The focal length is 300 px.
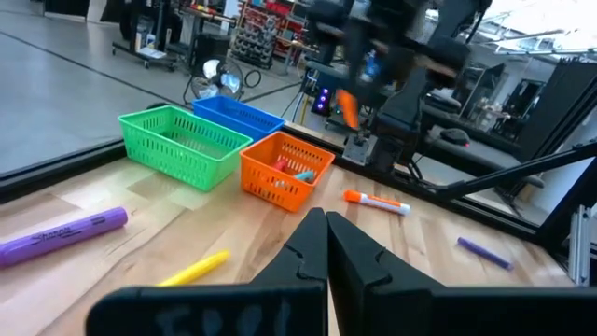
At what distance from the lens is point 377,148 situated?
62.0 cm

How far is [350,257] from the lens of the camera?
7.2cm

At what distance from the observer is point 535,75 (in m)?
3.511

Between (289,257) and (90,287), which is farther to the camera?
(90,287)

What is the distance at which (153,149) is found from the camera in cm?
38.8

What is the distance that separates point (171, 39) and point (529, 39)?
423.9 centimetres

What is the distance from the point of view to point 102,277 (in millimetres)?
245

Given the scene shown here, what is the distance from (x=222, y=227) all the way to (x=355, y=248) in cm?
29.7

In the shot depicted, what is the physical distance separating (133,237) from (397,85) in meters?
0.328

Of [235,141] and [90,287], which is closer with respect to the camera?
[90,287]

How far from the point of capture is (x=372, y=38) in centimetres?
33.1

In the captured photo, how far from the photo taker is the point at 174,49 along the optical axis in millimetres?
3776

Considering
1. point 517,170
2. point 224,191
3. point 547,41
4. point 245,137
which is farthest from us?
point 547,41

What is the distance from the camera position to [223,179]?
0.441m

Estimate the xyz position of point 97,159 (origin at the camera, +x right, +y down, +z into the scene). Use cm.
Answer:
(-25.2, -1.4, 37.0)

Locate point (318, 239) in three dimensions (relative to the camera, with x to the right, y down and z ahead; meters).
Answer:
(0.005, 0.018, 0.080)

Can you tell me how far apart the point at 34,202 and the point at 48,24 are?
4.980 metres

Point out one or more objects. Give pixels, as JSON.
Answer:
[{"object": "blue bin", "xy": [238, 115]}, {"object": "green bin", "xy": [182, 140]}, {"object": "orange bin", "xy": [284, 168]}]
